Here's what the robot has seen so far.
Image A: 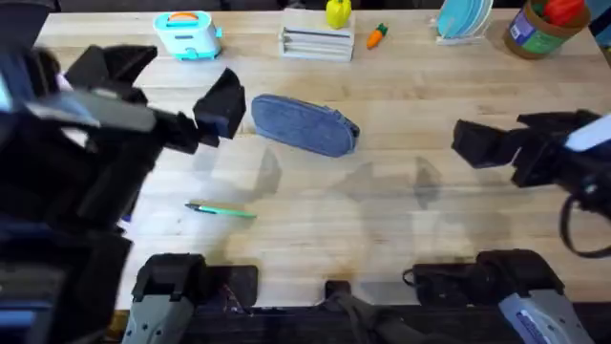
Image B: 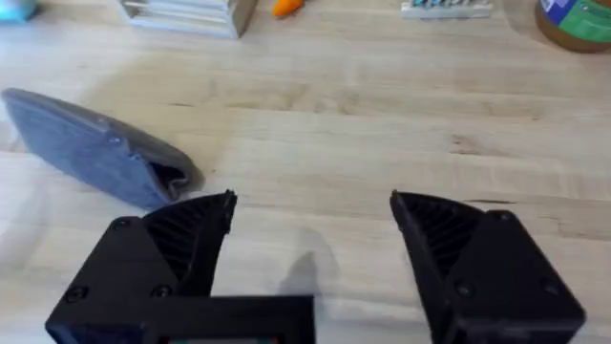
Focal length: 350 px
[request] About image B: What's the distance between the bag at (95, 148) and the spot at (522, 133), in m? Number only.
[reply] 0.487
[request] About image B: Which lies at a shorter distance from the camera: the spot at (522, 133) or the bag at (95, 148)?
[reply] bag at (95, 148)
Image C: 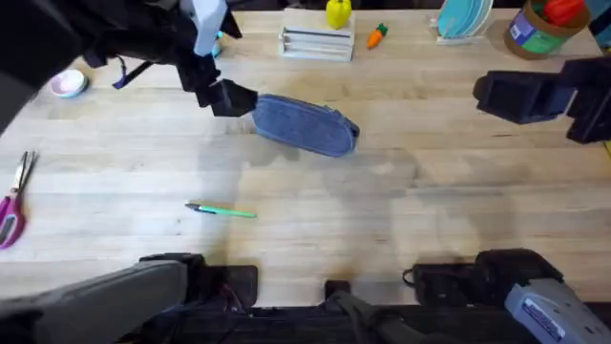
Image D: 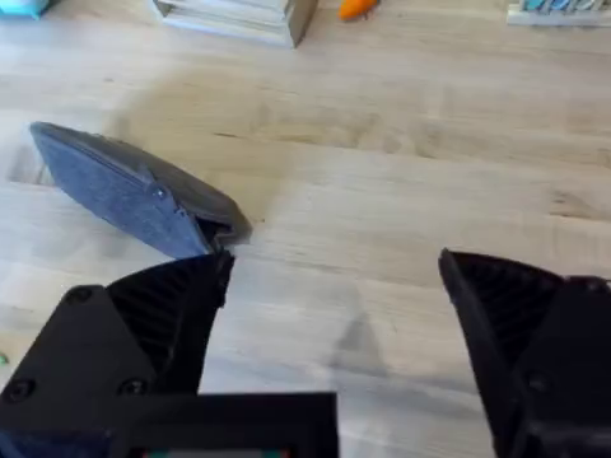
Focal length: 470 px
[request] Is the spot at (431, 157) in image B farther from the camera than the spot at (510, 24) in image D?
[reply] No
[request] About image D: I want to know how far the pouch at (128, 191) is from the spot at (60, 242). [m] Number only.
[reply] 0.146
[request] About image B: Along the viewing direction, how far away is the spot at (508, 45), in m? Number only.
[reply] 0.484
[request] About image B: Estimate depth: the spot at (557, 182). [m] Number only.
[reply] 0.397
